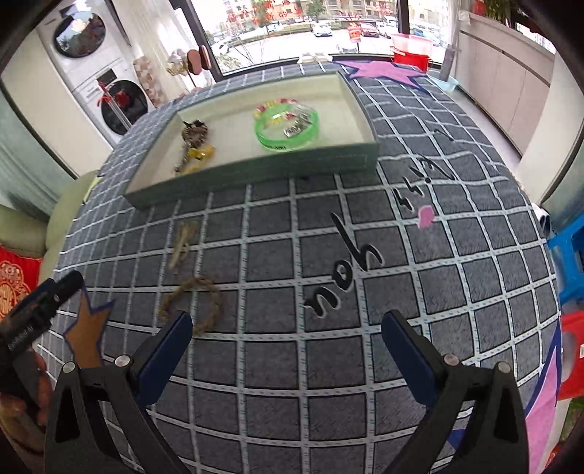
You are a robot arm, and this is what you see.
Depth reading at the spot at pixel (369, 299) (cm)? -> About 14.4 cm
Which one is closer to the lens, the spot at pixel (237, 95) or the spot at pixel (231, 411), in this image? -> The spot at pixel (231, 411)
Taking depth into account, what's the distance between the spot at pixel (333, 423) and the spot at pixel (357, 285) (cm)? -> About 9.8 cm
depth of the spot at pixel (357, 285)
(in cm) -> About 15.1 cm
how far the spot at pixel (369, 299) from the spot at pixel (439, 346)
(in cm) -> About 6.4 cm
